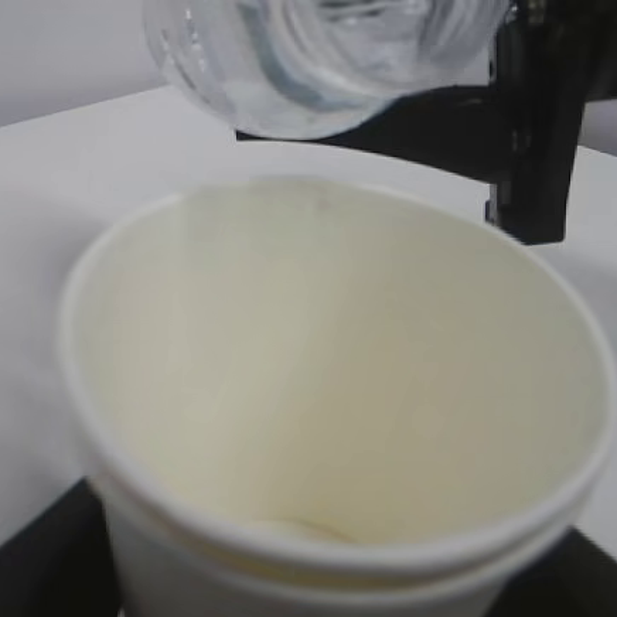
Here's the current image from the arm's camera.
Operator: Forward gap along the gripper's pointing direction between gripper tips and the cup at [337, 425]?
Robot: Close to 20mm.
